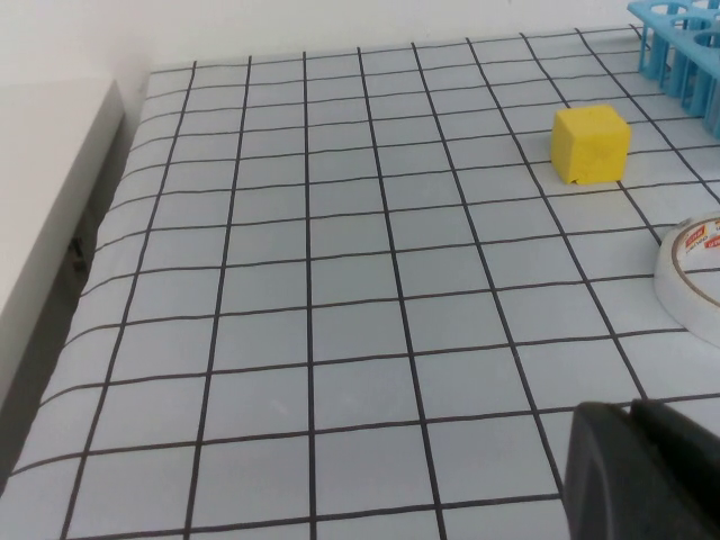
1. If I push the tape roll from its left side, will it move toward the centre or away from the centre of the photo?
away from the centre
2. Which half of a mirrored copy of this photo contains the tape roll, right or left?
left
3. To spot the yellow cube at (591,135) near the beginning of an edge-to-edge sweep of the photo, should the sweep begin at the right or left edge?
right
